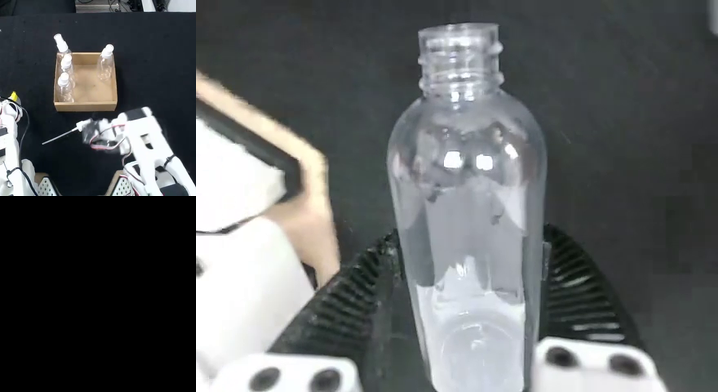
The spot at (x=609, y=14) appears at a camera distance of 98 millimetres.
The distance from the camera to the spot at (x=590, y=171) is 116 millimetres.
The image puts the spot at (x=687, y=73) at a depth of 101 millimetres.
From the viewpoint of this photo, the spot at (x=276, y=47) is 117 millimetres away.
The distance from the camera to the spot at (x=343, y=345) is 88 millimetres.
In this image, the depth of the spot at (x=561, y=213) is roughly 125 millimetres.
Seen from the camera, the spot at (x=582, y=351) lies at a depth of 80 millimetres.
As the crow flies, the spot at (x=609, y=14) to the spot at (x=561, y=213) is 61 millimetres.
